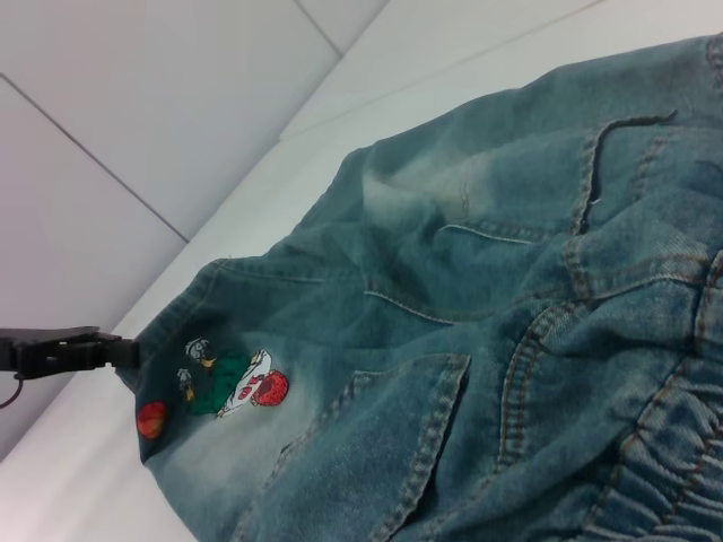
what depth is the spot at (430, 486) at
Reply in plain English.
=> The estimated depth of the spot at (430, 486) from the camera is 258 millimeters.
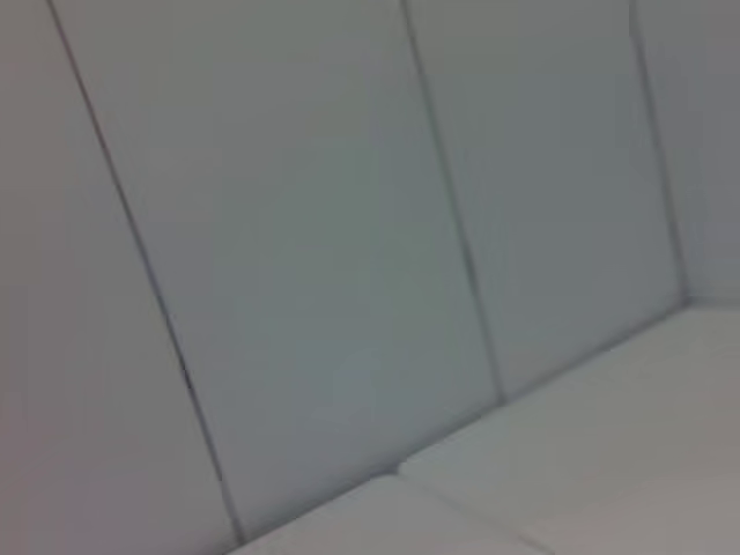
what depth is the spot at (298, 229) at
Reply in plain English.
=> The estimated depth of the spot at (298, 229) from the camera is 819 millimeters.
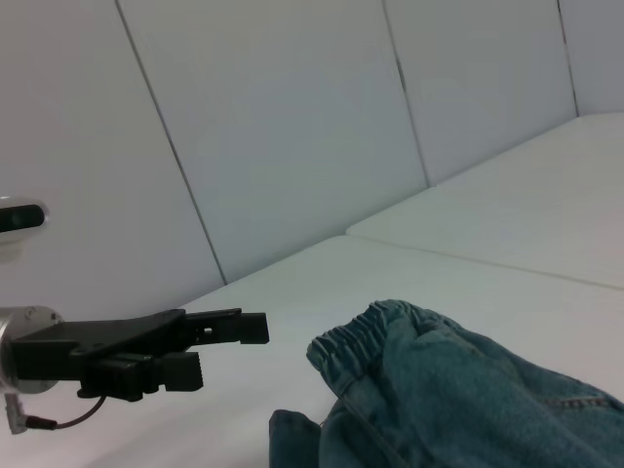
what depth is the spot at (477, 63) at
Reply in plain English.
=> The estimated depth of the spot at (477, 63) from the camera is 1016 millimeters.
